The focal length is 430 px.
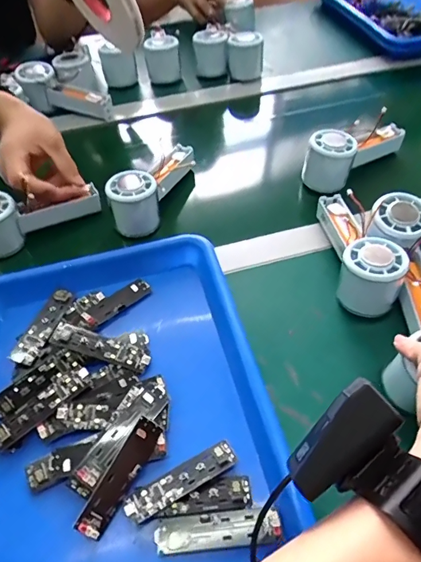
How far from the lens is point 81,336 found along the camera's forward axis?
1.325 ft

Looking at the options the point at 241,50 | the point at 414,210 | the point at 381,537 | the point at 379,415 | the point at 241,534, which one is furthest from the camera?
the point at 241,50

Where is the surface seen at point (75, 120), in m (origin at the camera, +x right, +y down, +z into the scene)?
(-0.213, -0.253, 0.680)

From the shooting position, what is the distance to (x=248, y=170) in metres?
1.714

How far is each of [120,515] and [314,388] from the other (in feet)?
0.634

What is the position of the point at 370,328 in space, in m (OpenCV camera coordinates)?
(0.158, 0.047, 0.426)

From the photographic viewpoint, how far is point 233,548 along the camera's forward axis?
0.314 meters

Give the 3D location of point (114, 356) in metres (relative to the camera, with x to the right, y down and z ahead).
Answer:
(-0.089, 0.070, 0.397)

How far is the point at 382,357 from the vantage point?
413 millimetres

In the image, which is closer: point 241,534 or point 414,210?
point 241,534

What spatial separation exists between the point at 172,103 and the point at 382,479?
68.6 centimetres

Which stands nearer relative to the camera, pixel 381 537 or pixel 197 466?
pixel 381 537

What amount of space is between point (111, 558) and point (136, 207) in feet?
1.098

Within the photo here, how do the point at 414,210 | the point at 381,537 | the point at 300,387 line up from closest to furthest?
the point at 381,537
the point at 300,387
the point at 414,210

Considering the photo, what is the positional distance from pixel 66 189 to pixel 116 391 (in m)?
0.256

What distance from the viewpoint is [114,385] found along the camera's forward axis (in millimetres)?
389

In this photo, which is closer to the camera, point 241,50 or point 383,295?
point 383,295

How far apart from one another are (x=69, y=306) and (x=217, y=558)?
26.5 centimetres

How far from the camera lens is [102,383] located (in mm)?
392

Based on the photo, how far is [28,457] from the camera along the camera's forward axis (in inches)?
13.93

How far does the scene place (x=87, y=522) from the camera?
316 mm

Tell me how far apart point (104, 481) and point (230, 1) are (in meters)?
0.814

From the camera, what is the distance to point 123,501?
1.084 feet
